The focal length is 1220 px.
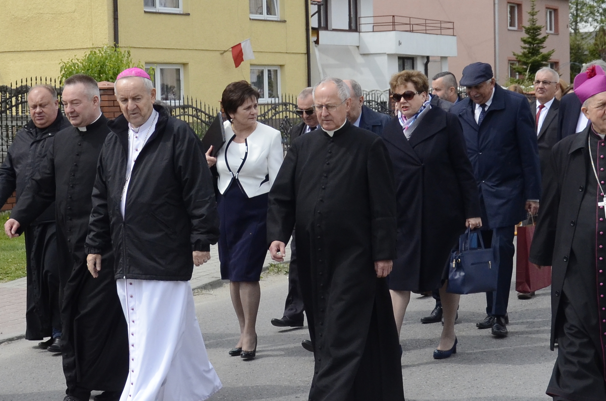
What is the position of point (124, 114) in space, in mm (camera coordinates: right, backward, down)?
(-995, -6771, -481)

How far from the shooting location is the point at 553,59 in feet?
201

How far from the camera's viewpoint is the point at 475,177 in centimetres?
856

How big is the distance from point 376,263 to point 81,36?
2577 cm

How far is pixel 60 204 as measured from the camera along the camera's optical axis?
7.27 m

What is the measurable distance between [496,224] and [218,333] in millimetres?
2303

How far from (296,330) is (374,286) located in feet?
10.1

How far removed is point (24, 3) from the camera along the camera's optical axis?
31891 mm

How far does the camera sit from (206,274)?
12740 millimetres

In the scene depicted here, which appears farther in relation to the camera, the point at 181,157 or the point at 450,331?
the point at 450,331

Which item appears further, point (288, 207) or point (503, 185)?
point (503, 185)

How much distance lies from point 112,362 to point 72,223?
2.84ft

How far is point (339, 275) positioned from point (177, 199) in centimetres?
97

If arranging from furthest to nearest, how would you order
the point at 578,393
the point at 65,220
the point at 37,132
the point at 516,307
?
the point at 516,307 → the point at 37,132 → the point at 65,220 → the point at 578,393

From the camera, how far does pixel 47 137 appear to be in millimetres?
8460

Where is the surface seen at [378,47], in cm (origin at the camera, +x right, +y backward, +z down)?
(289, -4679, -585)

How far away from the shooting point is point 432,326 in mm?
9494

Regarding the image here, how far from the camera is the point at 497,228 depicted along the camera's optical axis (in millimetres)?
9278

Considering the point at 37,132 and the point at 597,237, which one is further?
the point at 37,132

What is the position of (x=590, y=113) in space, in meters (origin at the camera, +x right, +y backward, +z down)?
(1.45, -6.20, -0.44)

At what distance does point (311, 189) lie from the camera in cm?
668

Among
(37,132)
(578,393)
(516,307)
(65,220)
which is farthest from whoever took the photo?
(516,307)

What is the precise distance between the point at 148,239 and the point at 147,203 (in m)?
0.19
